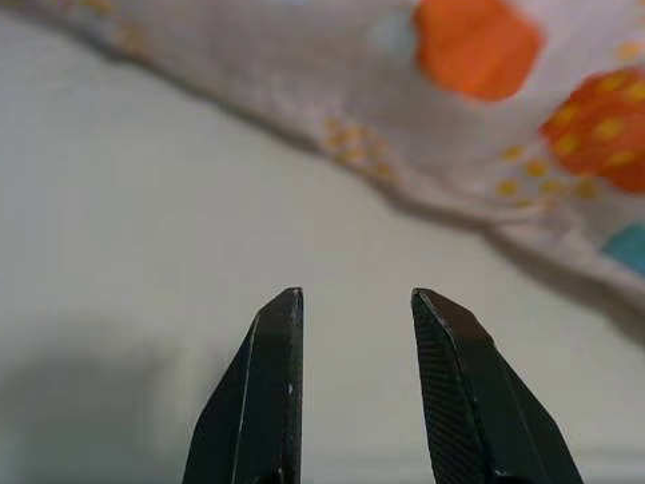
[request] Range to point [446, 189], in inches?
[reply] From the viewpoint of this photo, point [446, 189] is 11.3 in away.
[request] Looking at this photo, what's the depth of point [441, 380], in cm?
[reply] Relative to the camera, point [441, 380] sits at a depth of 9.0 cm.
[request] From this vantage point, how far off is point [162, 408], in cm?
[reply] The z-distance from the camera to point [162, 408] is 26.7 cm.
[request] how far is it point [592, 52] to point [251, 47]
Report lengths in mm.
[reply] From point [592, 52] to point [251, 47] it is 161 mm.
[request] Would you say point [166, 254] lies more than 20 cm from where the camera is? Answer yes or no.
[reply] yes
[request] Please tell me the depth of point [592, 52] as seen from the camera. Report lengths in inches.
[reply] The distance from the camera to point [592, 52] is 9.3 in.
